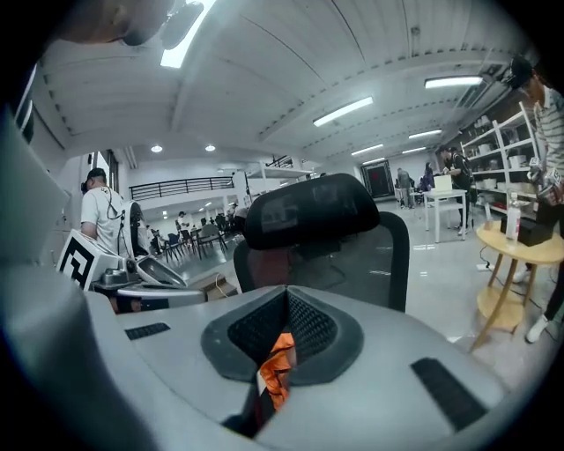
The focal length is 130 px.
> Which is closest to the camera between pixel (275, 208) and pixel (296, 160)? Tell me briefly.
Closer: pixel (275, 208)
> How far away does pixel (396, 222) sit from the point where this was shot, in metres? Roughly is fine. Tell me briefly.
0.3 metres.
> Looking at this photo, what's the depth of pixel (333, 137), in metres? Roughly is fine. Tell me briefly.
3.6 metres or so.
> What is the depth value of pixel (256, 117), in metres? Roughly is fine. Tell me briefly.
Maybe 2.2 metres.
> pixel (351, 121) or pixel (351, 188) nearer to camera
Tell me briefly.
Closer: pixel (351, 188)
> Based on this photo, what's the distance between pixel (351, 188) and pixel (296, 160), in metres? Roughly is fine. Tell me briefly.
4.2 metres
